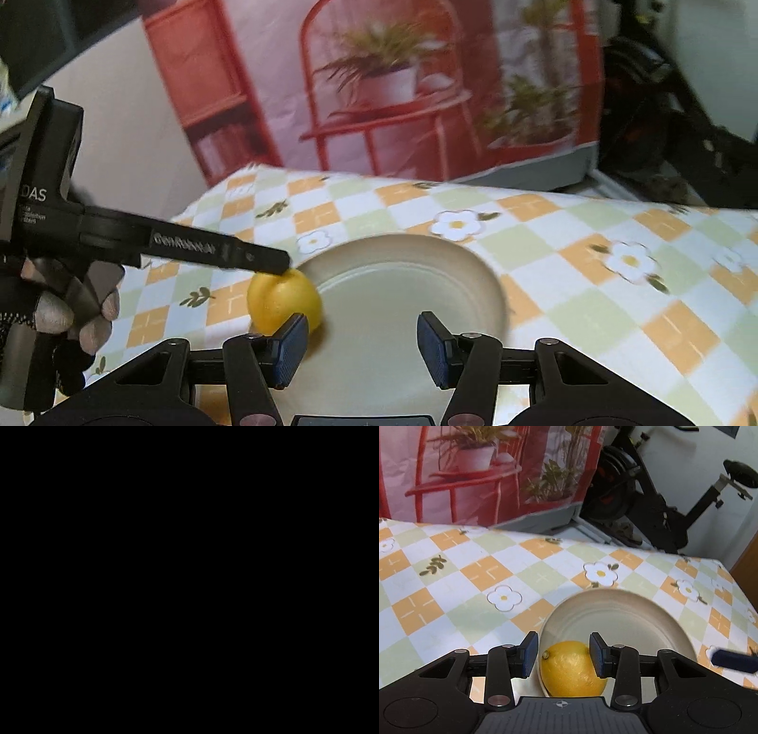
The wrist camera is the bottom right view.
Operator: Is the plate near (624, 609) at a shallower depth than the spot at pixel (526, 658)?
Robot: Nope.
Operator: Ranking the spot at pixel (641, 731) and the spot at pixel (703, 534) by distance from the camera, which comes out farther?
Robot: The spot at pixel (703, 534).
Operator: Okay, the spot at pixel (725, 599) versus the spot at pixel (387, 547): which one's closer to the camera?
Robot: The spot at pixel (387, 547).
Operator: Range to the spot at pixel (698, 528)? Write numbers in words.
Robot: One hundred nineteen centimetres.
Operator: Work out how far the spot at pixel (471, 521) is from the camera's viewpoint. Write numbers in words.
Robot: Seventy-five centimetres.
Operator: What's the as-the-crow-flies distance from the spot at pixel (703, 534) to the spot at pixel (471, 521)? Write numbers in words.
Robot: One hundred thirty-one centimetres.
